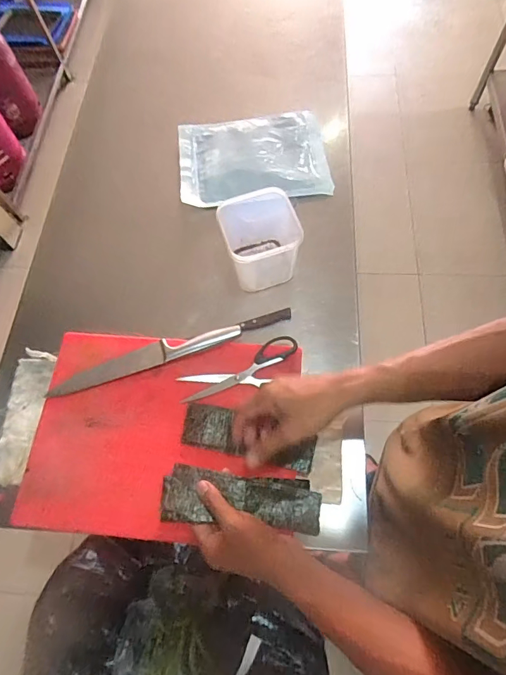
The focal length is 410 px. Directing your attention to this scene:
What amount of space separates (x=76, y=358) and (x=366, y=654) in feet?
1.805

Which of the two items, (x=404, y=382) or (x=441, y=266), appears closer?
(x=404, y=382)

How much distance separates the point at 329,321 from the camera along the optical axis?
686 millimetres

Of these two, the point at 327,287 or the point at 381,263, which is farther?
the point at 381,263

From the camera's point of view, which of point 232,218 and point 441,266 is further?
point 441,266

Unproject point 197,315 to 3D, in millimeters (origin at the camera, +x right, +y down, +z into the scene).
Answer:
(-94, -38, 701)

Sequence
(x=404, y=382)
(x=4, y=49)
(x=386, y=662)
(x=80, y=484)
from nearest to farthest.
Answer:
(x=386, y=662)
(x=404, y=382)
(x=80, y=484)
(x=4, y=49)

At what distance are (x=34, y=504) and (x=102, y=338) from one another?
0.257m

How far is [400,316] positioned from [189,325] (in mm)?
1235

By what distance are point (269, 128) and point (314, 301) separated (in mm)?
405

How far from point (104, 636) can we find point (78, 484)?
451 mm

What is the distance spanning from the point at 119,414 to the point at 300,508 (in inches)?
11.64

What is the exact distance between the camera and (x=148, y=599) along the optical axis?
0.866m

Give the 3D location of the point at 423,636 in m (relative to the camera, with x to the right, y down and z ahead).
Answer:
(0.153, 0.267, 0.368)

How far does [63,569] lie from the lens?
30.64 inches

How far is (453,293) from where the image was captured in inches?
65.04

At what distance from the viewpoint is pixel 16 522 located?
1.833 ft

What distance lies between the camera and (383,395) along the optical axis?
17.96 inches

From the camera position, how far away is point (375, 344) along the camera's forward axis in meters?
1.760

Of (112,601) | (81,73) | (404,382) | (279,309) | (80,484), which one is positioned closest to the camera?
(404,382)

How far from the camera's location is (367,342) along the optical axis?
68.94 inches

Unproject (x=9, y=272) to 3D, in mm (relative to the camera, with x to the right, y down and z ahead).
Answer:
(-1033, -275, 1748)

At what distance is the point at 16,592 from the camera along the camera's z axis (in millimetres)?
1284
